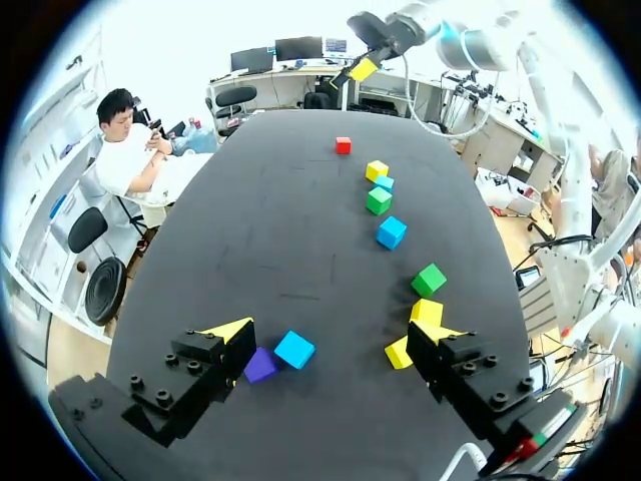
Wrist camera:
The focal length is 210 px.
[request] Which one's further back, the surface at (x=184, y=247) or the surface at (x=309, y=96)?
[reply] The surface at (x=309, y=96)
[request] Could you estimate how far the surface at (x=387, y=248) is from the camera (mm)?
[reply] Approximately 304 mm
[request] what is distance of the surface at (x=313, y=159) to the camera
(in mm)
[reply] Approximately 437 mm
[request] How far is the surface at (x=228, y=291) from where the picture was taken (mm)?
[reply] Approximately 257 mm
